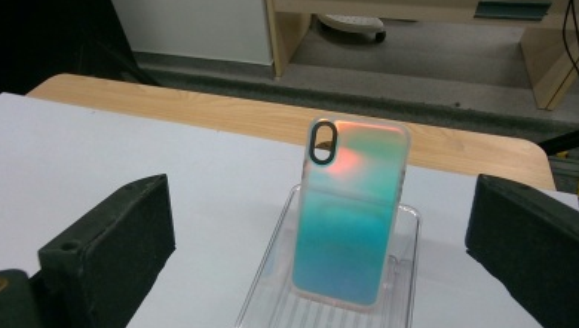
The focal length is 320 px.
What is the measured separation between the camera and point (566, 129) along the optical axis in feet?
4.106

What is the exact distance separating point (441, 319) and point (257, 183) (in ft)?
0.709

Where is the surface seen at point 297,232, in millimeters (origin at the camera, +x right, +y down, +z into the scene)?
(6, 54, 256)

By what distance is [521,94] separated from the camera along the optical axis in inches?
55.62

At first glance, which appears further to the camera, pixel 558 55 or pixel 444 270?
pixel 558 55

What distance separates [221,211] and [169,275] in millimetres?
79

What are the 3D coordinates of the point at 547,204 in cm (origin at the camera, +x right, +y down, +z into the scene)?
(6.0, 0.9, 7.4)

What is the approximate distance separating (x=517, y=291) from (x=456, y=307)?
209 millimetres

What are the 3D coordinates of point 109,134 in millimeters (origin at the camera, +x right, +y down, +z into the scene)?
(-247, -41, 440)

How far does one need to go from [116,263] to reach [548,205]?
97mm

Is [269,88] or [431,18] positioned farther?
[269,88]

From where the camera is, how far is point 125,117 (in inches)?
18.24

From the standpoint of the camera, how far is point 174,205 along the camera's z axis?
349 mm

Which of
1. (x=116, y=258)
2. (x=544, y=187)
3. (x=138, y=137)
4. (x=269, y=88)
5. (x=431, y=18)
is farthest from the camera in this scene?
(x=269, y=88)

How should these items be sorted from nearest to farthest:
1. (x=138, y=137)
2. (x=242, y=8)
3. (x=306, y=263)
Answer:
(x=306, y=263) < (x=138, y=137) < (x=242, y=8)

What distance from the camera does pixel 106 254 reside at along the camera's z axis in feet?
0.209

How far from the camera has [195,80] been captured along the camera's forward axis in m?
1.689

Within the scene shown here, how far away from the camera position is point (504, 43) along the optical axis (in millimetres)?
1710

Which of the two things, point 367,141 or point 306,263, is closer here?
point 367,141

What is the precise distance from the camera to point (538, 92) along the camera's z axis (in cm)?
137.5

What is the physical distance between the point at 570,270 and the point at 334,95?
1.490 metres

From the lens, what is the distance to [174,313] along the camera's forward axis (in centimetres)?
27.0

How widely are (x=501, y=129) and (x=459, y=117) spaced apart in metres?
0.159
